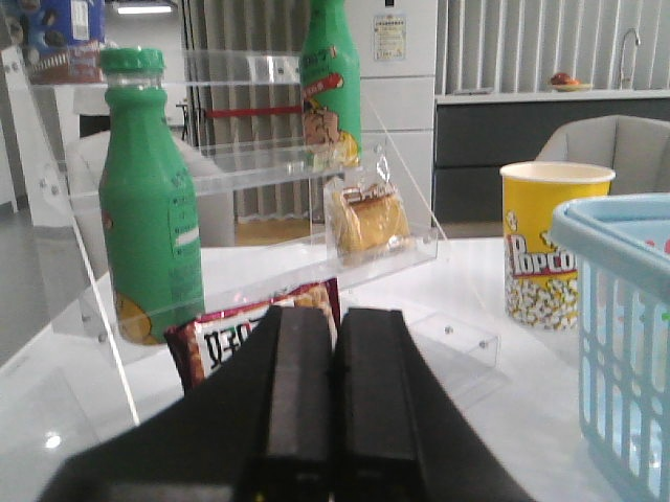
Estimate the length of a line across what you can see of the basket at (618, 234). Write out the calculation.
True size: about 20.7 cm
Opposite edges: (610, 197), (610, 477)
Apparent size = 477 - 197 = 280 px
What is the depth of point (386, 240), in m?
0.523
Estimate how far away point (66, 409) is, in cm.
47.8
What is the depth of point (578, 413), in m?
0.451
